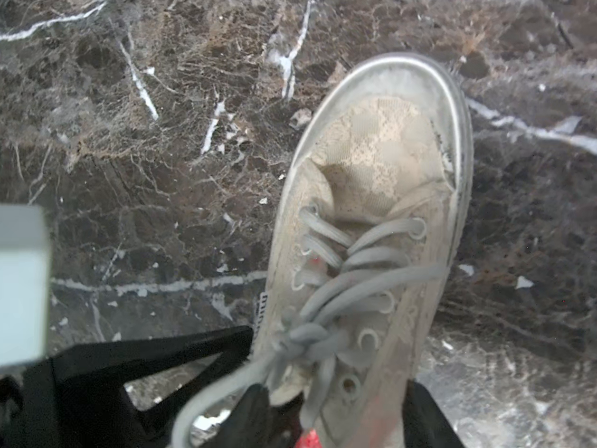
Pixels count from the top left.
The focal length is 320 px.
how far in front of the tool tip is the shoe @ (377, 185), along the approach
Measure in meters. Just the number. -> 0.076
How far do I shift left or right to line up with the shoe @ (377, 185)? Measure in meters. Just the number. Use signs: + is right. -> +0.020
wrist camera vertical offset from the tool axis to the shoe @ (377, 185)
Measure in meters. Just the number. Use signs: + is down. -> -0.031
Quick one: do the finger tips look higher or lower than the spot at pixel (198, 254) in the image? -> lower
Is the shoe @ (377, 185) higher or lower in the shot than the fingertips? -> higher
